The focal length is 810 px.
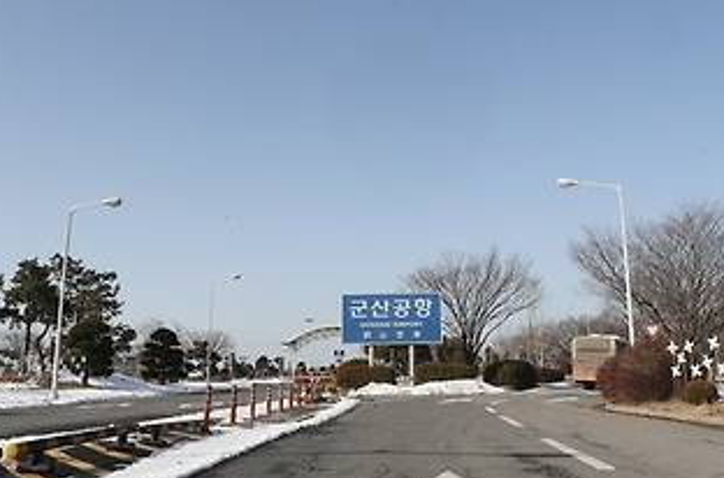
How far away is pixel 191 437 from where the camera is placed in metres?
14.9

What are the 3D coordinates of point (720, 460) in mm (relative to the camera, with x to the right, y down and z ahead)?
(4558, 2810, 10370)

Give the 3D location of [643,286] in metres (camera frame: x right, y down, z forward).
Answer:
(13.84, 2.33, 39.67)

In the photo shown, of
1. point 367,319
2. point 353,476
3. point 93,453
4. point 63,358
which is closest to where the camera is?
point 353,476

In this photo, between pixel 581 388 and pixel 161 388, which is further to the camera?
pixel 161 388

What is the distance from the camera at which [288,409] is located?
27935 mm

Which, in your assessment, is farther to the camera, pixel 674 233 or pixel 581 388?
pixel 581 388

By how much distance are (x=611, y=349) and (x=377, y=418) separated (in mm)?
29822

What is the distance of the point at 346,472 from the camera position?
379 inches

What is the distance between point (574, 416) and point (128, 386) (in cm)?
5144

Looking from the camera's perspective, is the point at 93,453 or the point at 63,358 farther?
the point at 63,358

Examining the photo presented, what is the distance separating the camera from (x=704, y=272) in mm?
37875

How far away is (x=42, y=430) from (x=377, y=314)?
32.8 metres

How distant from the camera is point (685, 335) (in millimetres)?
38006

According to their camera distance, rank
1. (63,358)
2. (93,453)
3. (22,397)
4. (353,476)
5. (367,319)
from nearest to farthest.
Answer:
1. (353,476)
2. (93,453)
3. (22,397)
4. (367,319)
5. (63,358)

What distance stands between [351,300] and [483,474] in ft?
131

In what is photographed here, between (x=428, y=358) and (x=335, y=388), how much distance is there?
58.2 feet

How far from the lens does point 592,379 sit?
47232 millimetres

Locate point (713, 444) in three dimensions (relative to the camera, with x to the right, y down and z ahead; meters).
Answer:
(5.50, 3.20, 12.74)

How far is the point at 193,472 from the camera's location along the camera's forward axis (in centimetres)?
945

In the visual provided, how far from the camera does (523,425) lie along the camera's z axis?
57.7 ft

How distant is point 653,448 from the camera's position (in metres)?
12.0

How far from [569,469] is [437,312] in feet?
129
